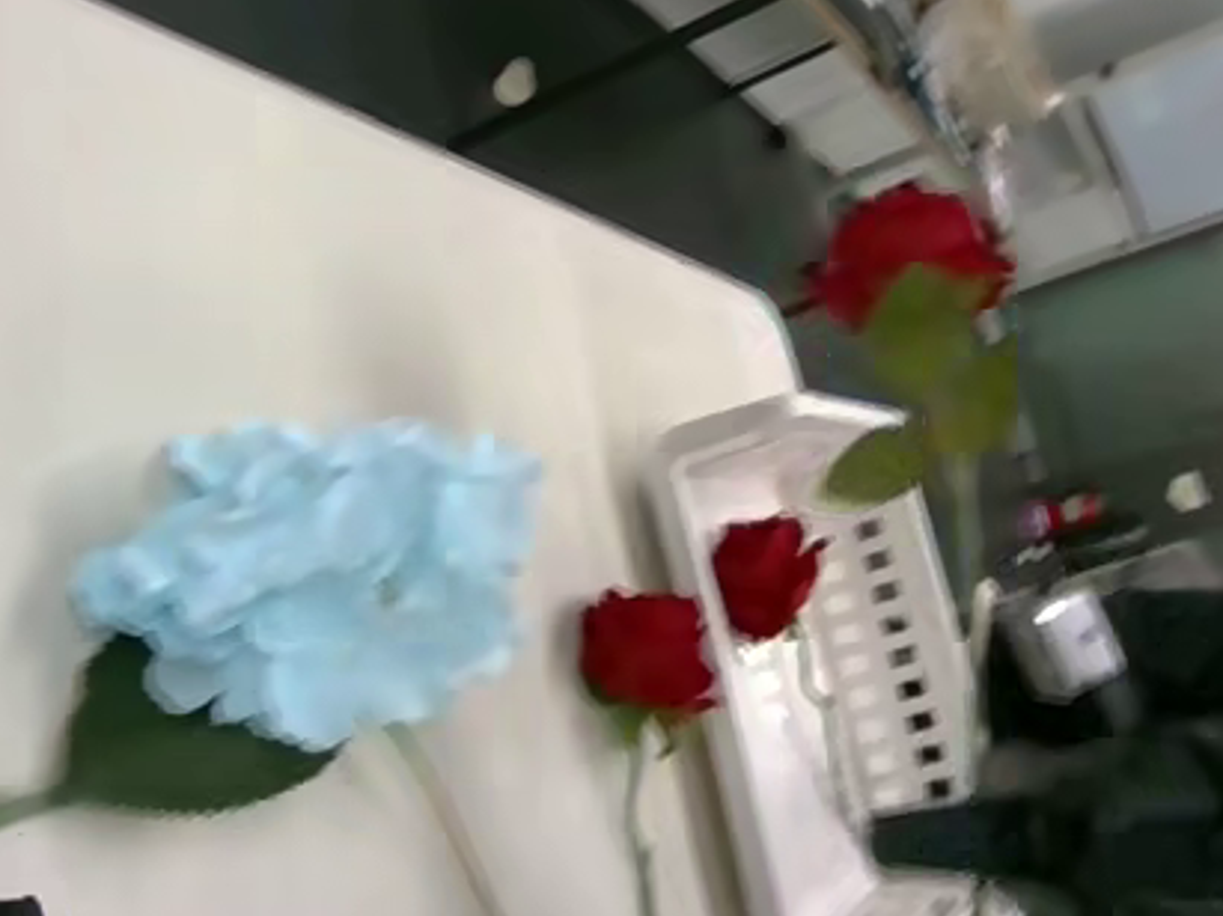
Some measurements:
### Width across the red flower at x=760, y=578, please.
6.1 cm

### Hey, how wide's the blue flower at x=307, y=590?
14.6 cm

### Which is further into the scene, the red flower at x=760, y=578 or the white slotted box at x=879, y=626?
the white slotted box

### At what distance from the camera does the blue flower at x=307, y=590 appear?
37.7 cm

